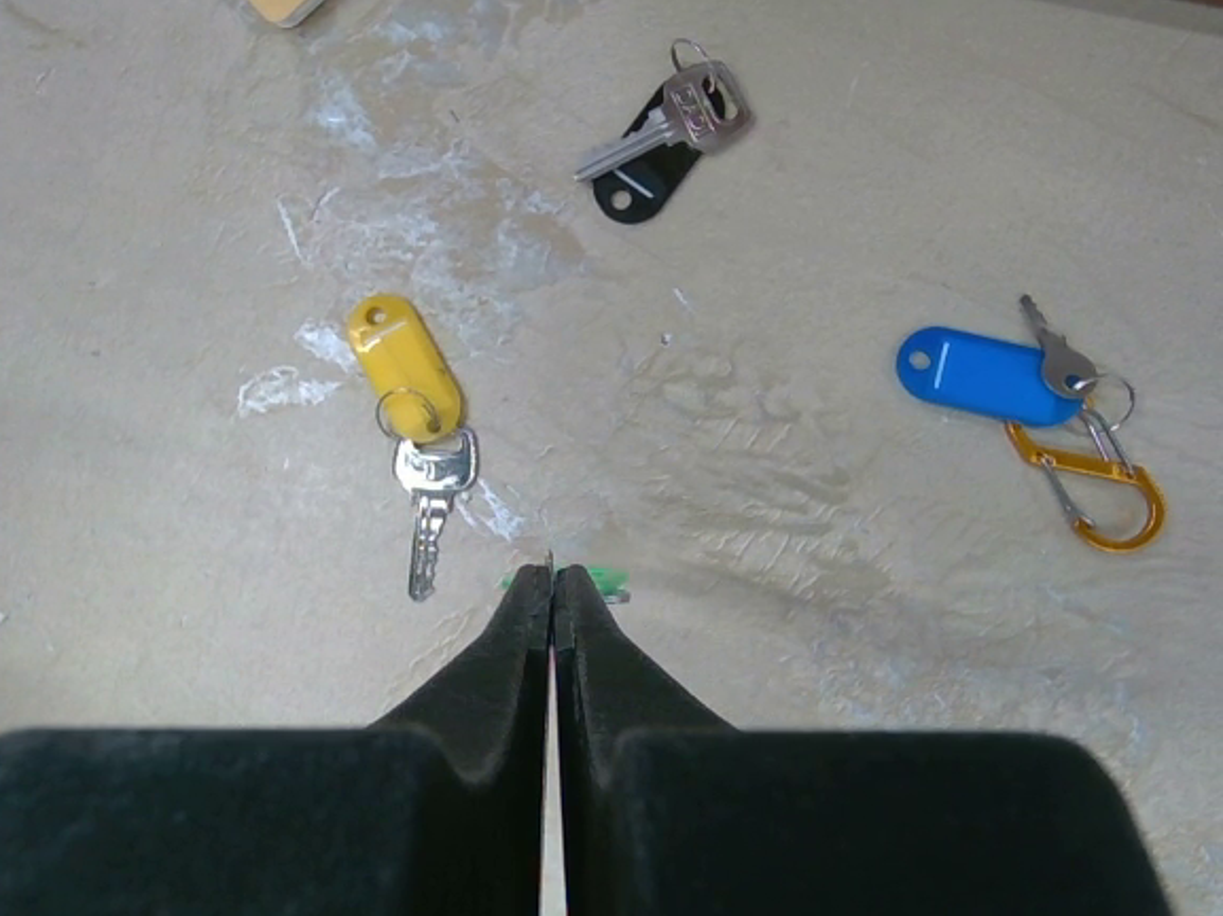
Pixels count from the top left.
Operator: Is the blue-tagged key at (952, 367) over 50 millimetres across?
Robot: No
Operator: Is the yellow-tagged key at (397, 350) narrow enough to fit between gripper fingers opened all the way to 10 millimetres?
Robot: No
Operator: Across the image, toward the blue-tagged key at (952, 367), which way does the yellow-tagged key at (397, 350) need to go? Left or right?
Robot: Right
